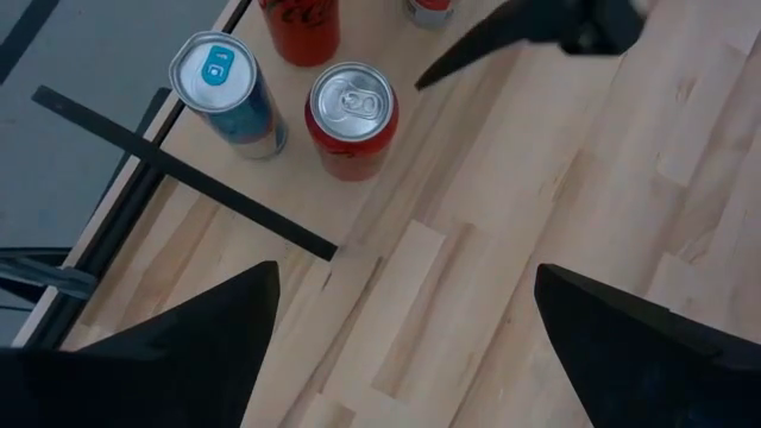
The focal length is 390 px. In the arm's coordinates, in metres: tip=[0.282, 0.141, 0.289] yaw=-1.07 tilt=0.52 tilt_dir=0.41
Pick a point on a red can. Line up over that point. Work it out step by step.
Red can: at (302, 19)
Going straight down, the gripper lands at: (380, 284)
Error right in the image ≈ -0.065 m
Error up in the image ≈ 0.202 m
Image right, in the arm's axes = (cos(yaw), sin(yaw)) = (cos(-1.07), sin(-1.07)) = (0.480, -0.877)
Image up, in the arm's axes = (-sin(yaw), cos(yaw)) = (0.877, 0.480)
Move = error right × image right + error up × image up = -0.065 × (0.480, -0.877) + 0.202 × (0.877, 0.480) = (0.146, 0.154) m
Target = tip + move = (0.282, 0.141) + (0.146, 0.154) = (0.428, 0.295) m
Distance to move = √(0.146² + 0.154²) = 0.212 m
Lined up before moving (within 0.02 m)? 0.212 ≥ 0.02, so no
